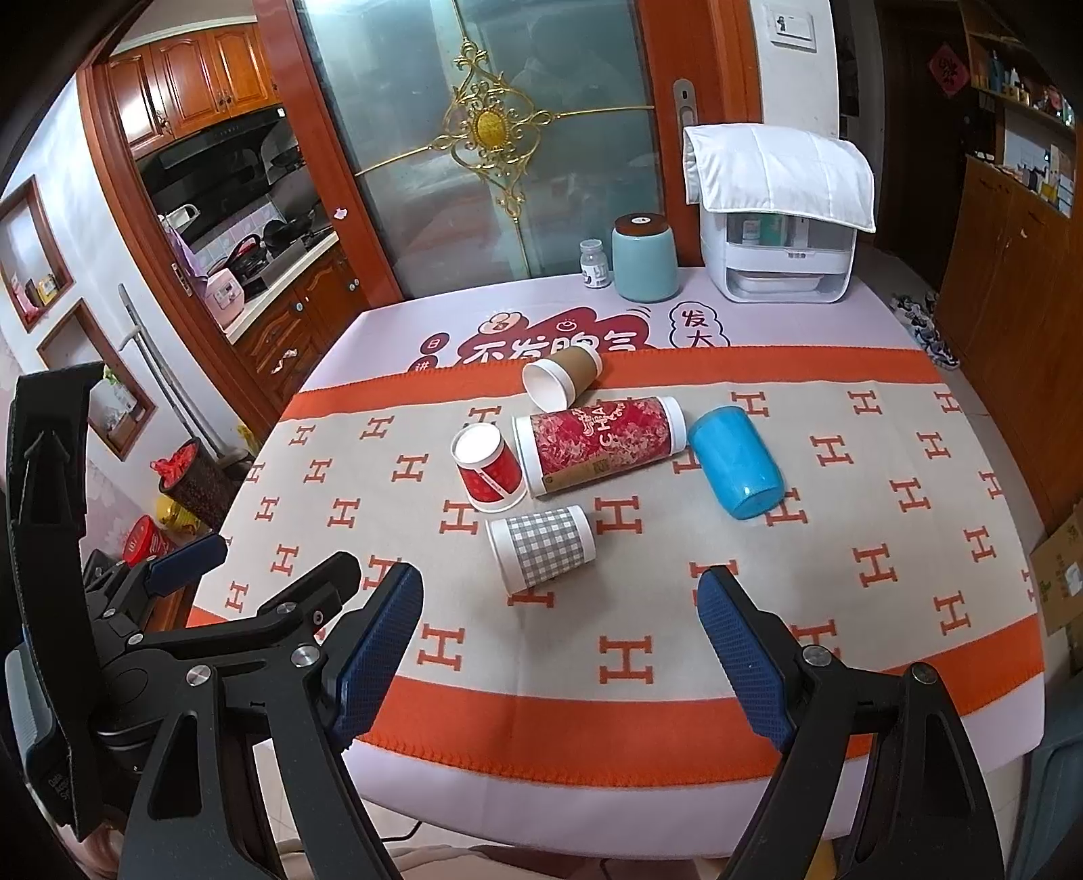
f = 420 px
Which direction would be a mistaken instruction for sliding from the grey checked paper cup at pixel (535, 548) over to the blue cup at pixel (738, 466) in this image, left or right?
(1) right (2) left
2
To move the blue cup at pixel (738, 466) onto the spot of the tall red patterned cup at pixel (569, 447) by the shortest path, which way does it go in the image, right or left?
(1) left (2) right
1
